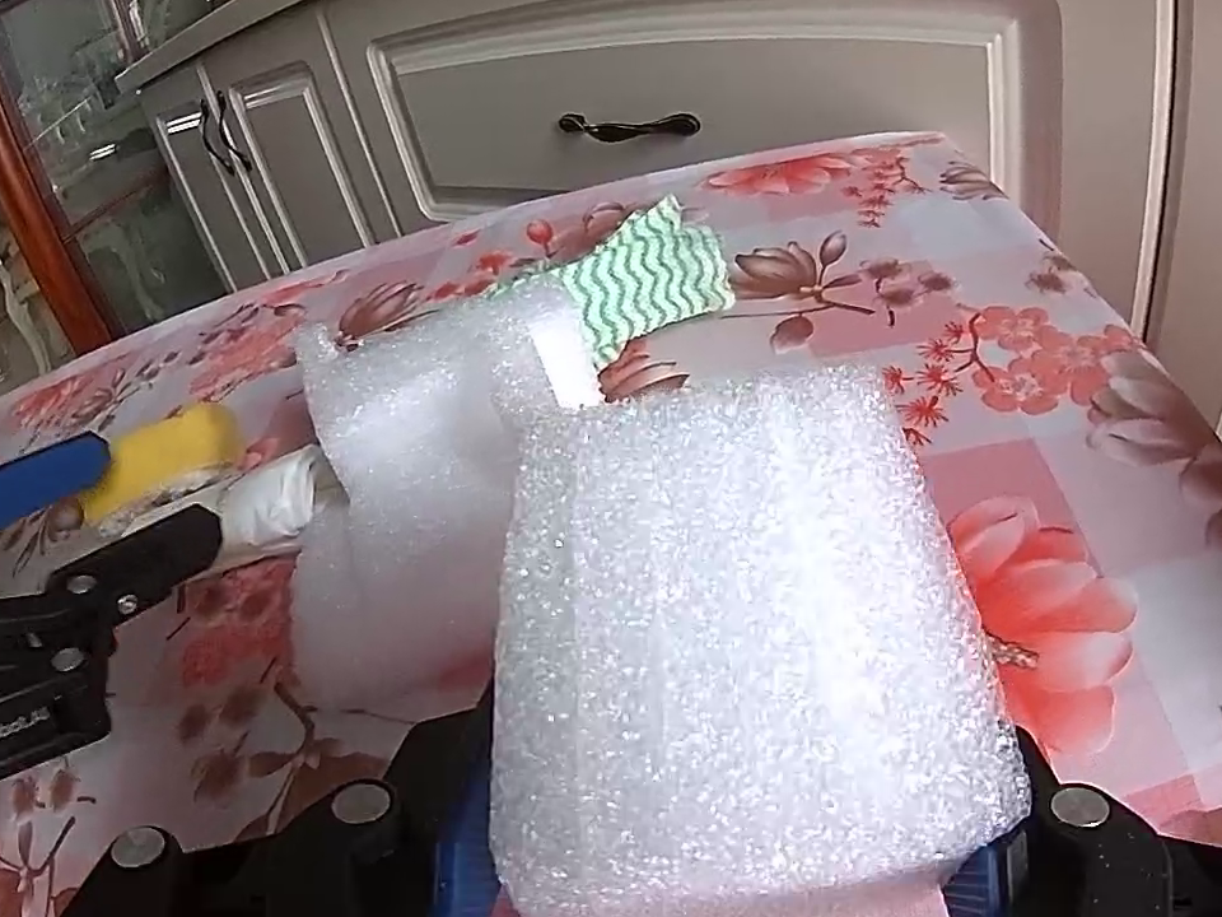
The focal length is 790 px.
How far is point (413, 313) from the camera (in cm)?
34.3
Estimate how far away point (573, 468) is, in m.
0.109
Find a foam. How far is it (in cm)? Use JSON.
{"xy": [750, 703], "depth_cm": 8.1}
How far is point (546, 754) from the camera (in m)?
0.080
